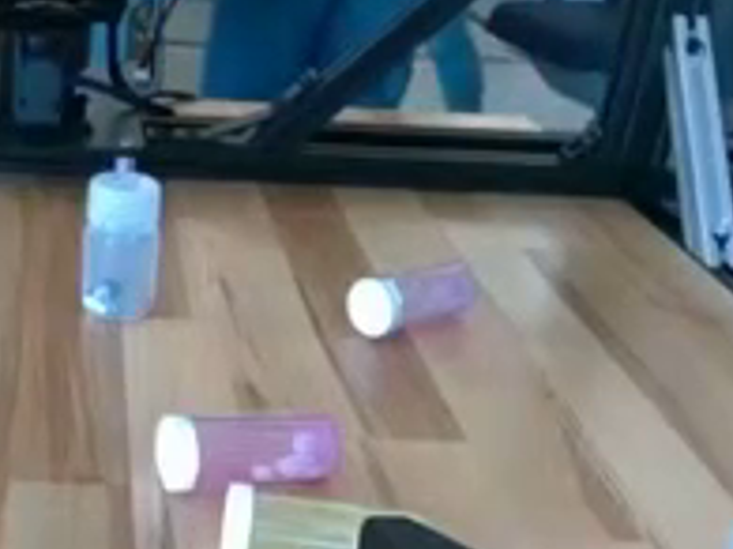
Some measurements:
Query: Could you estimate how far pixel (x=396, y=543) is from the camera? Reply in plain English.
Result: In camera coordinates, pixel (x=396, y=543) has a depth of 101 millimeters.
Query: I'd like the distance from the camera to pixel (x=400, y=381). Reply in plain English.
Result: Pixel (x=400, y=381) lies at roughly 526 millimeters from the camera.
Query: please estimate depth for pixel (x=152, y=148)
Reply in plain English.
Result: The distance between the lens and pixel (x=152, y=148) is 727 millimeters.
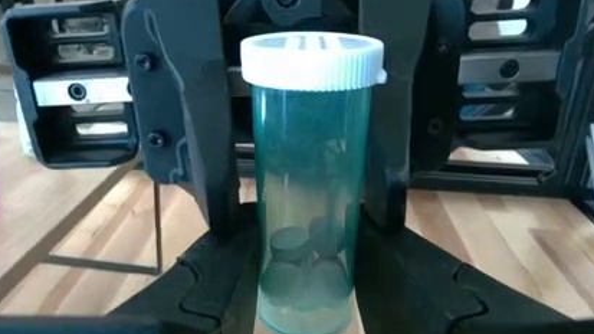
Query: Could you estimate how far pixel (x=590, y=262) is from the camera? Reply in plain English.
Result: In camera coordinates, pixel (x=590, y=262) has a depth of 524 millimeters.
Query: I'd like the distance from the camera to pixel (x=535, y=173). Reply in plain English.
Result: Pixel (x=535, y=173) lies at roughly 690 millimeters from the camera.
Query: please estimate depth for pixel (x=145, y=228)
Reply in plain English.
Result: The distance between the lens and pixel (x=145, y=228) is 532 millimeters.
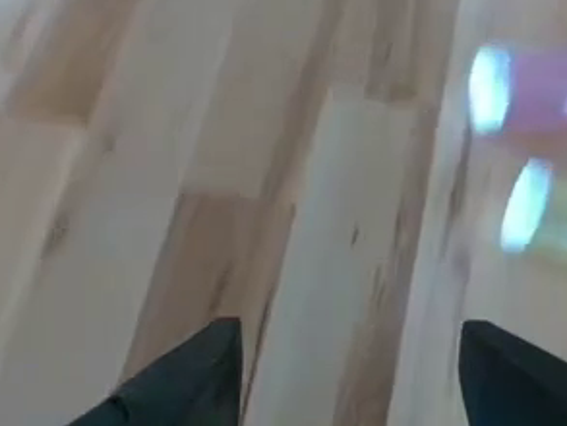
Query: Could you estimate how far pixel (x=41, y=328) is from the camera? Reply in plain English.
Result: In camera coordinates, pixel (x=41, y=328) has a depth of 211 millimeters.
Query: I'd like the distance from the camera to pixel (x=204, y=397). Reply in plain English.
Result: Pixel (x=204, y=397) lies at roughly 75 millimeters from the camera.
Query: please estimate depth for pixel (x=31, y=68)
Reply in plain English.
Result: The distance between the lens and pixel (x=31, y=68) is 258 millimeters.
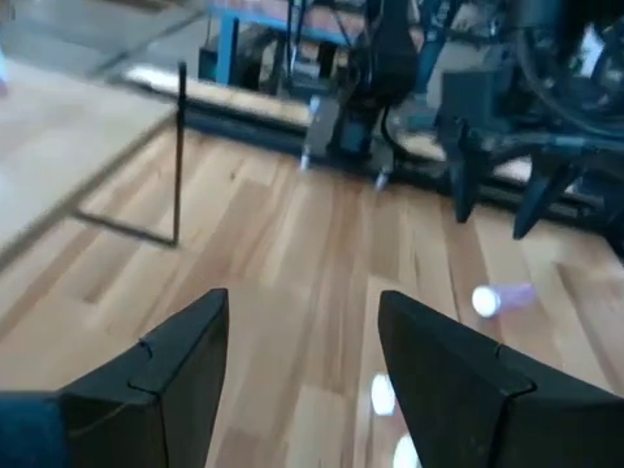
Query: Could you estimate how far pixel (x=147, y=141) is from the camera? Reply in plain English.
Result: In camera coordinates, pixel (x=147, y=141) has a depth of 280 millimeters.
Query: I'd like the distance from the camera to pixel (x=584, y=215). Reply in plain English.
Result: Pixel (x=584, y=215) lies at roughly 584 millimeters from the camera.
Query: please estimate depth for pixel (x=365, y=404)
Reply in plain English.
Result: The distance between the lens and pixel (x=365, y=404) is 315 millimeters.
